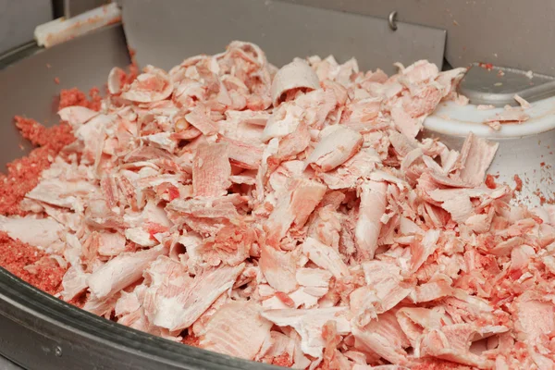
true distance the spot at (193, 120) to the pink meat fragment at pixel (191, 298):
26 cm
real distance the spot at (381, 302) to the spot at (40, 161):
60 cm
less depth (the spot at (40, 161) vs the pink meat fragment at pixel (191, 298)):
the pink meat fragment at pixel (191, 298)
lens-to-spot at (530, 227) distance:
120 cm
